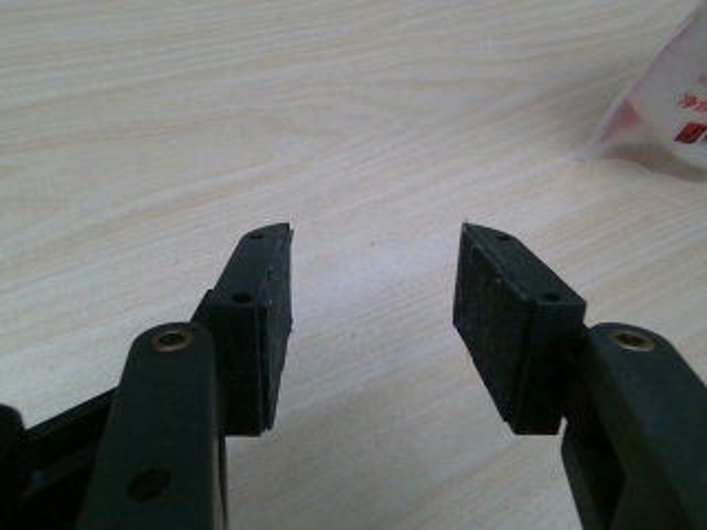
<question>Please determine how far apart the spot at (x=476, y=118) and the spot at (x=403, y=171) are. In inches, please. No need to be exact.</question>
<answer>2 inches</answer>
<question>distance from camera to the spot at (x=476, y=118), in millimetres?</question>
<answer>209 millimetres</answer>
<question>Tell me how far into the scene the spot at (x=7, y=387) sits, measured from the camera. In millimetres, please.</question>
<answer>125 millimetres</answer>
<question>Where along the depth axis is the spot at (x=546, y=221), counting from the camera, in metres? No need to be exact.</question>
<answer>0.18 metres</answer>
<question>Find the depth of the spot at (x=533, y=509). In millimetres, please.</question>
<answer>126 millimetres</answer>
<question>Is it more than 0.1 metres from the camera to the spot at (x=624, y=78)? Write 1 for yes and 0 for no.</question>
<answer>1</answer>
